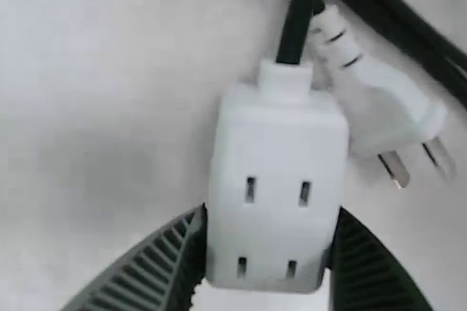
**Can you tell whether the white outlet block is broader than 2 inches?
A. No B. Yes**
A

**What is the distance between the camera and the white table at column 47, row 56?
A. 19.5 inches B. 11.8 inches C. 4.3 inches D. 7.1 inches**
C

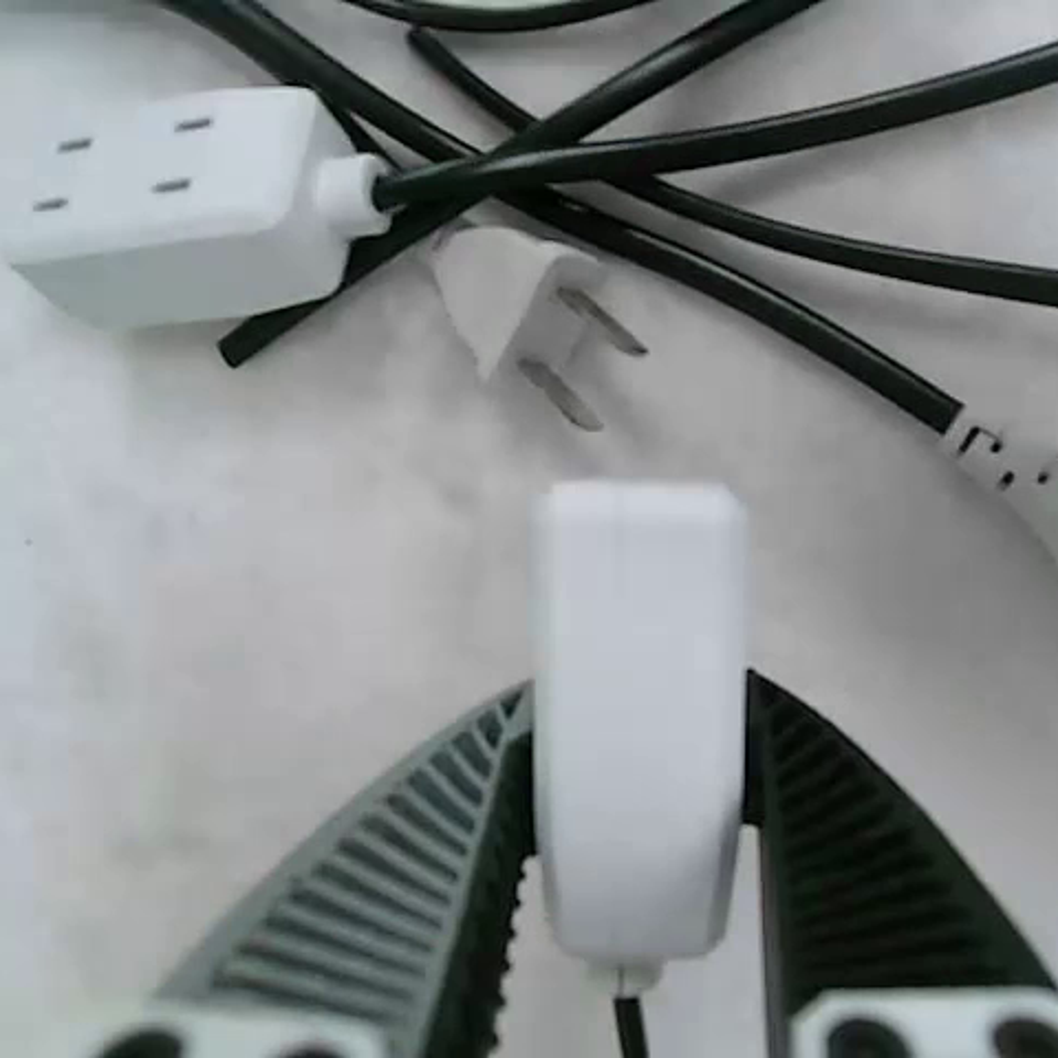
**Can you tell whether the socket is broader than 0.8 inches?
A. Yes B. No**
A

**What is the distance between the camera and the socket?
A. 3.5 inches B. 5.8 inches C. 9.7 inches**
B

